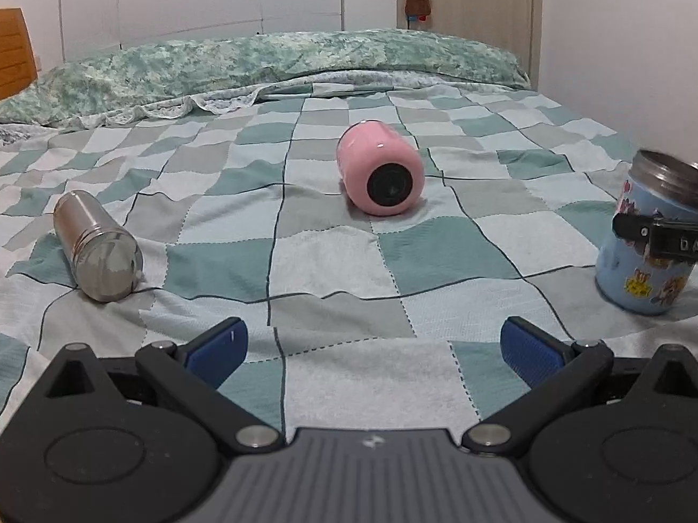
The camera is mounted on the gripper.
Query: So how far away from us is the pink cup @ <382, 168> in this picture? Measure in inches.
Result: Around 14.9 in
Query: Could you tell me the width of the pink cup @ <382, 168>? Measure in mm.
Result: Around 80 mm
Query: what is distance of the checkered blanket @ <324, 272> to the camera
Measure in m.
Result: Around 0.308 m
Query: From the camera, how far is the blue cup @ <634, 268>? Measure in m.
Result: Around 0.235 m
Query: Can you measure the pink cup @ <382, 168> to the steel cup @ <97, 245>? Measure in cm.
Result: Around 26.3 cm
